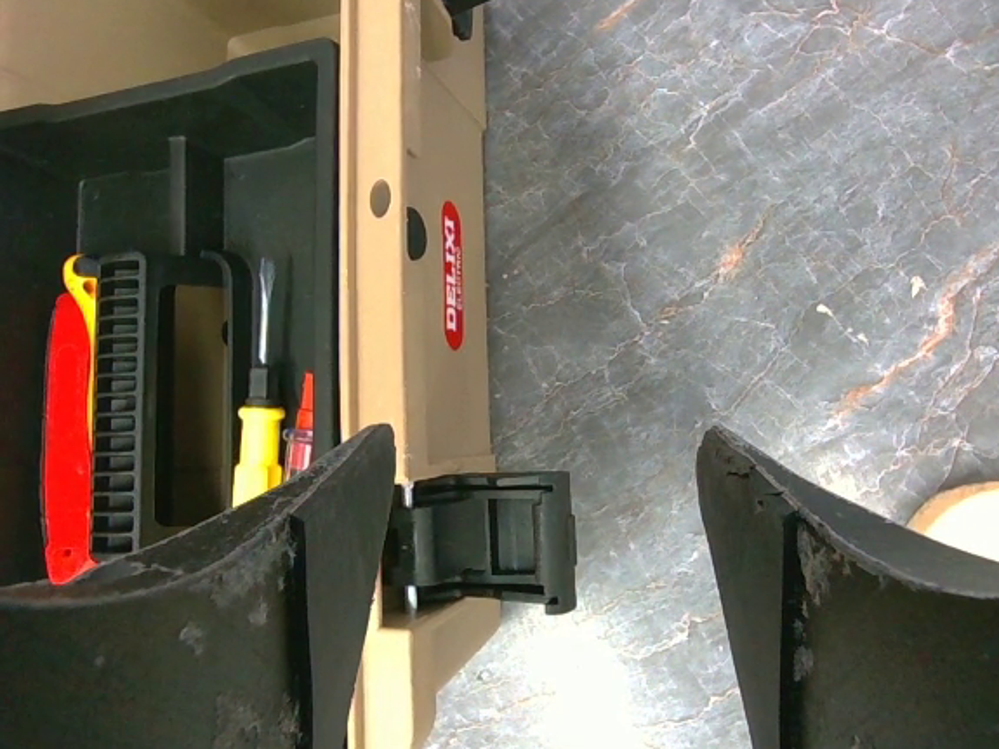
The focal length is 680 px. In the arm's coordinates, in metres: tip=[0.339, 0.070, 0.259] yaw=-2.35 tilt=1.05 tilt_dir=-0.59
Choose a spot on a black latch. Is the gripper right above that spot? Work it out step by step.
Black latch: pixel (473, 534)
Spot straight below the gripper: (678, 448)
Gap right in the image ≈ -0.065 m
Gap up in the image ≈ -0.034 m
Image right, in the arm's axes = (cos(yaw), sin(yaw)) = (cos(-2.35), sin(-2.35)) = (-0.703, -0.711)
Image up, in the arm's axes = (-sin(yaw), cos(yaw)) = (0.711, -0.703)
Move = gap right × image right + gap up × image up = -0.065 × (-0.703, -0.711) + (-0.034) × (0.711, -0.703) = (0.022, 0.070) m
New position = tip + move = (0.339, 0.070) + (0.022, 0.070) = (0.361, 0.140) m
Distance to move = √(0.022² + 0.070²) = 0.073 m
Lined up (within 0.02 m)? 0.073 ≥ 0.02, so no
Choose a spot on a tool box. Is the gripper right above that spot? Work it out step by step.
Tool box: pixel (284, 112)
Spot straight below the gripper: (678, 448)
Gap right in the image ≈ -0.144 m
Gap up in the image ≈ 0.144 m
Image right, in the arm's axes = (cos(yaw), sin(yaw)) = (cos(-2.35), sin(-2.35)) = (-0.703, -0.711)
Image up, in the arm's axes = (-sin(yaw), cos(yaw)) = (0.711, -0.703)
Move = gap right × image right + gap up × image up = -0.144 × (-0.703, -0.711) + 0.144 × (0.711, -0.703) = (0.204, 0.001) m
New position = tip + move = (0.339, 0.070) + (0.204, 0.001) = (0.543, 0.071) m
Distance to move = √(0.204² + 0.001²) = 0.204 m
Lined up (within 0.02 m)? 0.204 ≥ 0.02, so no
